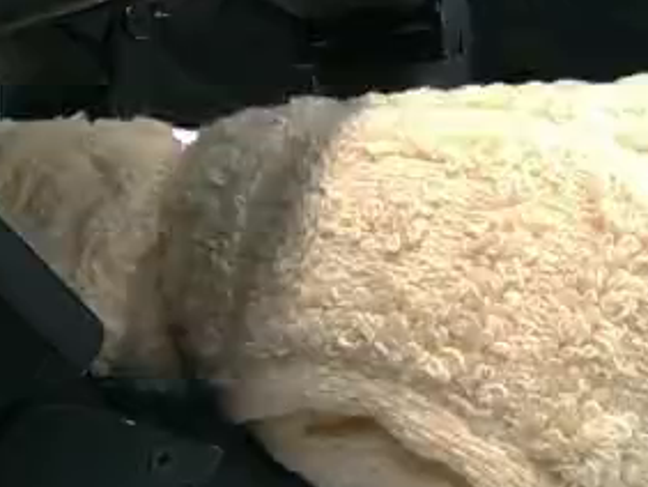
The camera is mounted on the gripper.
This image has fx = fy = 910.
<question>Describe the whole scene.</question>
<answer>A cream, looped, towel-like fabric fills much of the view, with a folded edge near the bottom. Dark, blurry parts surround it at the top and lower left. Bright light falls on the right side of the fabric, while part of it to the left is in shadow.</answer>
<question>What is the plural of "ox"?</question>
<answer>Oxen</answer>
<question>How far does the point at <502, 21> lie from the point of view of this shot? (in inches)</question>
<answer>Approximately 28.9 inches.</answer>
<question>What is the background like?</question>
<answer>The background is dark, nearly black, and hard to make out.</answer>
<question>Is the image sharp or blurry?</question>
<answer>Blurry</answer>
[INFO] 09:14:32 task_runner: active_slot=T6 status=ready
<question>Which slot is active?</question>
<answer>Slot T6</answer>
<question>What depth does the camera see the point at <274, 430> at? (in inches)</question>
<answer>Approximately 4.3 inches.</answer>
